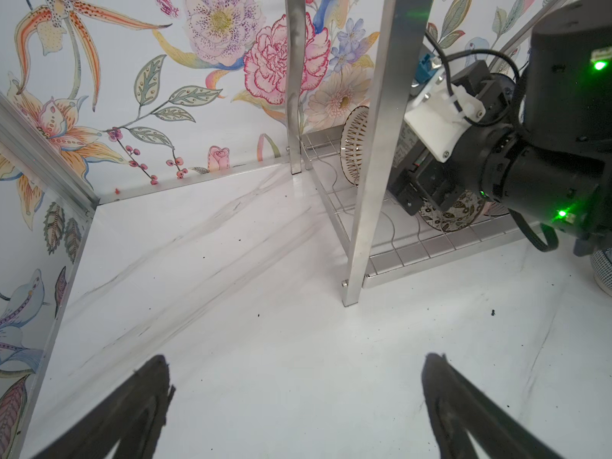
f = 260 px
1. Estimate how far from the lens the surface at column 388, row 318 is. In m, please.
roughly 0.344 m
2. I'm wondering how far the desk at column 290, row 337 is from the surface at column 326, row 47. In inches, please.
roughly 17.6 in
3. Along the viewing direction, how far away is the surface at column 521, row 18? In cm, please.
roughly 50.9 cm
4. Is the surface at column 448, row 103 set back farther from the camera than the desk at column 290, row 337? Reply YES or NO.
NO
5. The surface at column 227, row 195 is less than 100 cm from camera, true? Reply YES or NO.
YES
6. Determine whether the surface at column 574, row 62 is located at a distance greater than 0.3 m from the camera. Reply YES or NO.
NO
